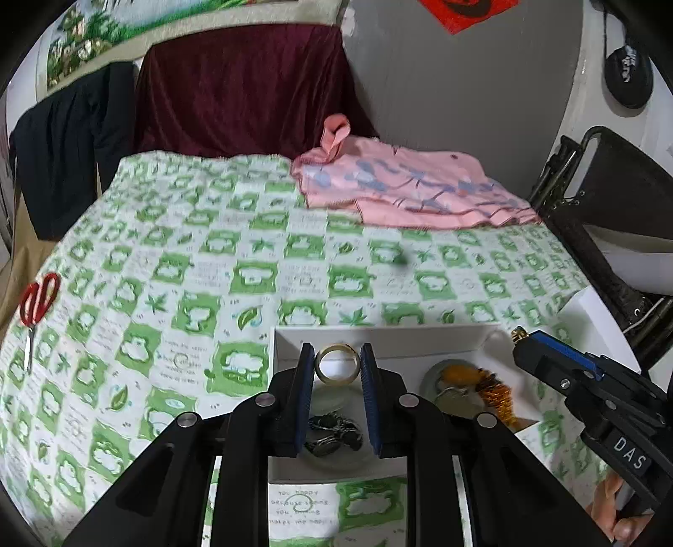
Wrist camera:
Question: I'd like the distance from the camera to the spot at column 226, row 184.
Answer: 35 cm

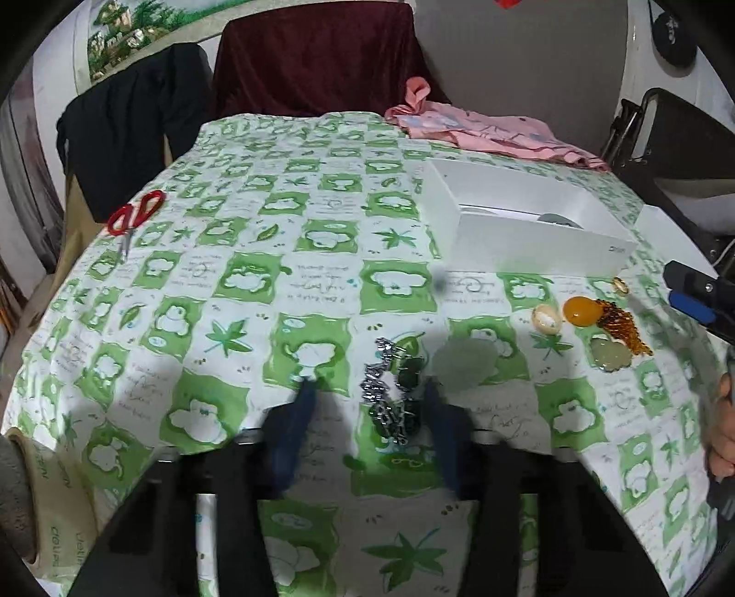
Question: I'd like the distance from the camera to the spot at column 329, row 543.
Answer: 8 cm

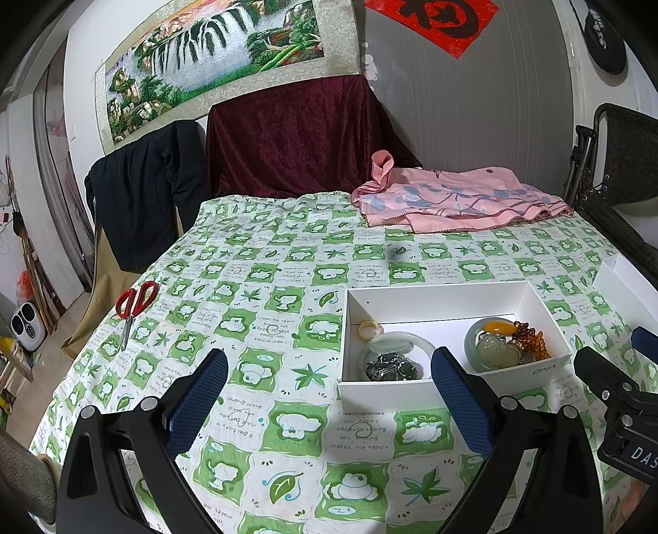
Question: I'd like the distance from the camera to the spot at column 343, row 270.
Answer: 32 cm

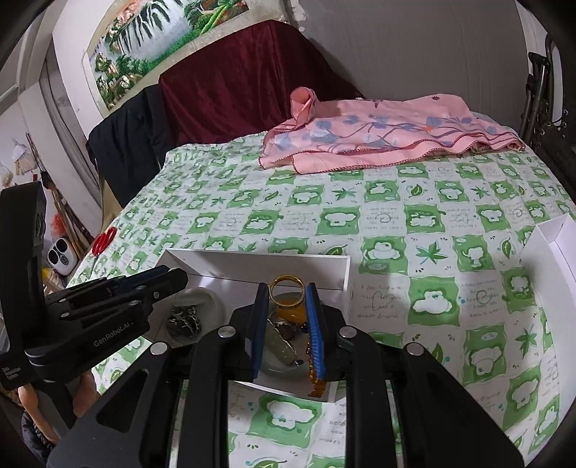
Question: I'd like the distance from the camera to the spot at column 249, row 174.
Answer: 36 cm

